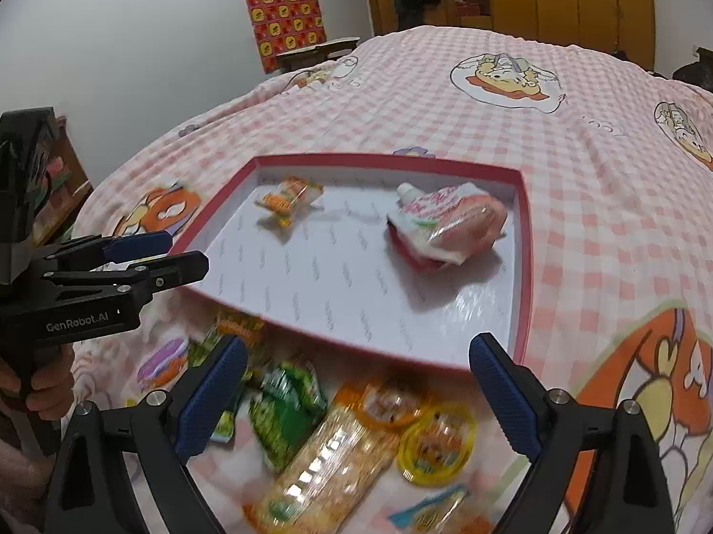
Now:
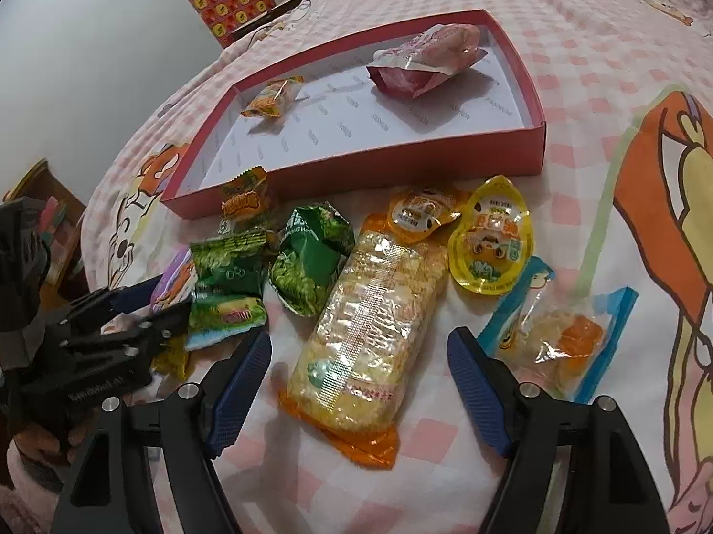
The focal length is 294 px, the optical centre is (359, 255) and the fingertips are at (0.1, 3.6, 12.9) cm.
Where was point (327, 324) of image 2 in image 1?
[290, 477]
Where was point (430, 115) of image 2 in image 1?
[430, 291]
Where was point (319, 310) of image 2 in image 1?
[286, 464]
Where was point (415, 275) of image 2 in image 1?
[367, 457]
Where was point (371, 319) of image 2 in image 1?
[325, 483]
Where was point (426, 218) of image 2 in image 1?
[391, 413]
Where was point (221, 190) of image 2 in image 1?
[219, 304]
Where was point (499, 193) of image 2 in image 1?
[458, 412]
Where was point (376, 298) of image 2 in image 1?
[332, 467]
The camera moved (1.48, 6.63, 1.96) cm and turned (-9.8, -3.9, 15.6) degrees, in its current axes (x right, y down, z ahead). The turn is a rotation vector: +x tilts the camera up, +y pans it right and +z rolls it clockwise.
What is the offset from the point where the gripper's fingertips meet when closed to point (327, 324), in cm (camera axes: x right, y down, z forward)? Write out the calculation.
Same point in image 1: (290, 477)
Lens distortion: too large to triangulate
Depth ≈ 11.0 cm
Right of the camera = (x − centre x) × depth / focal length = (327 − 359) × 11.0 / 294 = -1.2 cm
Down from the camera = (y − centre y) × depth / focal length = (324 − 255) × 11.0 / 294 = 2.6 cm
Offset = (right, down, depth) − fingertips = (-1.2, 2.6, 11.0) − (0.1, 3.6, 12.9) = (-1.3, -1.0, -1.9) cm
Between the fingers? maybe
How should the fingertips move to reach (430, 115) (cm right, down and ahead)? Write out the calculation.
Same point in image 1: (430, 291)
Lens distortion: too large to triangulate
Depth ≈ 16.9 cm
Right of the camera ≈ 4.5 cm
Down from the camera ≈ -8.9 cm
Offset = (right, down, depth) − fingertips = (4.5, -8.9, 16.9) − (0.1, 3.6, 12.9) = (4.4, -12.5, 4.0) cm
Between the fingers? no
